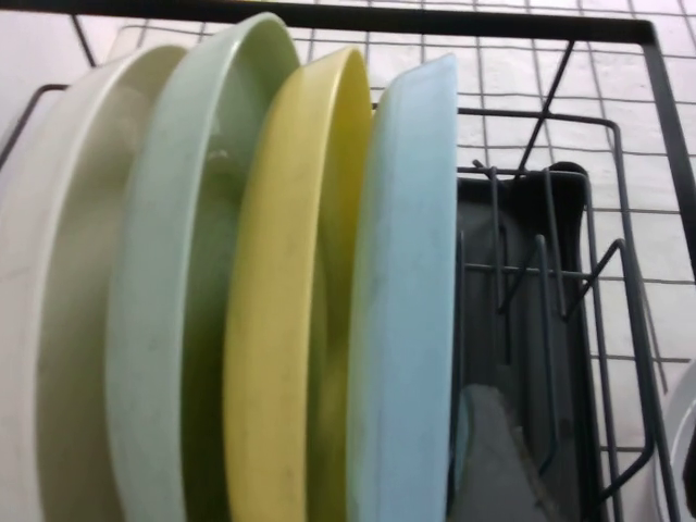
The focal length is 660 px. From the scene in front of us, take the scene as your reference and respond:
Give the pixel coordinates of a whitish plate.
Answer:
[54,315]

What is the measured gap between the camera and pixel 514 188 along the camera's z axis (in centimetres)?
40.1

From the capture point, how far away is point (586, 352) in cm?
33.7

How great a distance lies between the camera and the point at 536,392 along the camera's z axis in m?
0.330

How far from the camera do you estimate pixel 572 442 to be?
1.034 feet

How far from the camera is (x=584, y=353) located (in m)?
0.339

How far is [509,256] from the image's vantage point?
0.377 m
